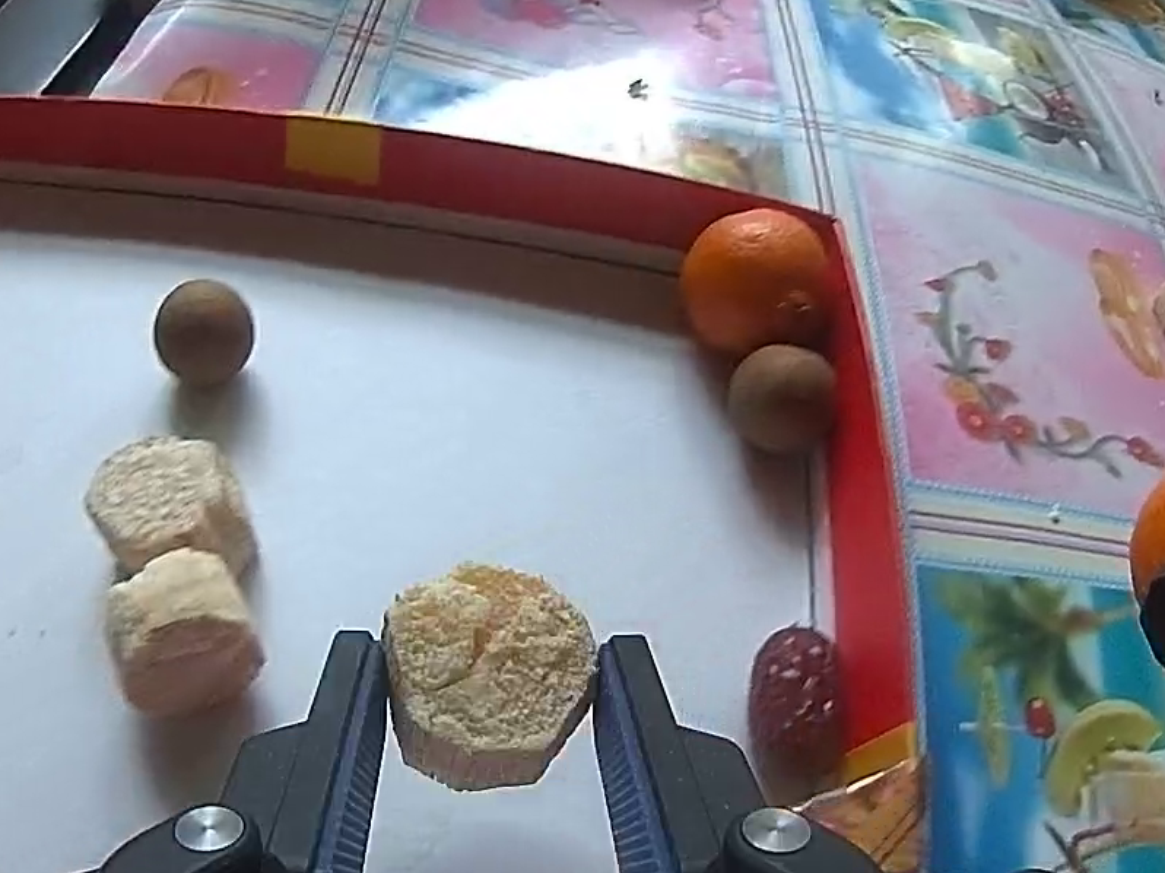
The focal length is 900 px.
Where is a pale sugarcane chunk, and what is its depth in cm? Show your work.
Pixel: (491, 672)
Opposite edges: (480, 563), (508, 788)
Apparent size = √((508 - 480)² + (788 - 563)²) = 227 px
Actual size ≈ 3.0 cm
Distance = focal length × actual size / apparent size = 900 × 3.0 / 227 = 11.9 cm
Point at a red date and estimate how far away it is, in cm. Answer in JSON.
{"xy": [794, 695], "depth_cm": 14.3}
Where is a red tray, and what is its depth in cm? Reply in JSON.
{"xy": [348, 152], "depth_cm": 20.9}
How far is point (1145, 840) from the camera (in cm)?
14.5
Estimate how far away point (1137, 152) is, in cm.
28.4
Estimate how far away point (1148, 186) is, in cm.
27.2
